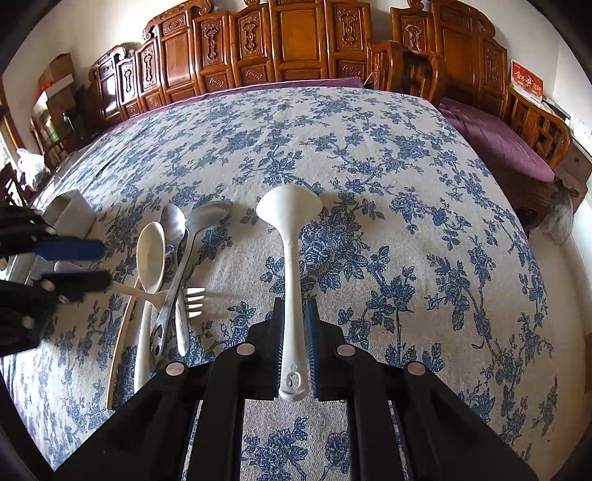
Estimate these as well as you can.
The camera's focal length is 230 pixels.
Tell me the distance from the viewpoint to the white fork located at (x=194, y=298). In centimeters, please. It's roughly 15.2 cm from the lens.
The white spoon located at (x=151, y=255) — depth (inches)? About 6.4 in from the camera.
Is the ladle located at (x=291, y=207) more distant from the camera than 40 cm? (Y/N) N
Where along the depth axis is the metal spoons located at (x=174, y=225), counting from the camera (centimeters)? About 18.4 cm.
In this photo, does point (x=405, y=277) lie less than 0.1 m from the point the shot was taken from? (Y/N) N
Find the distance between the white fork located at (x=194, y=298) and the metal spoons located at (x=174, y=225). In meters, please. I get 0.074 m.
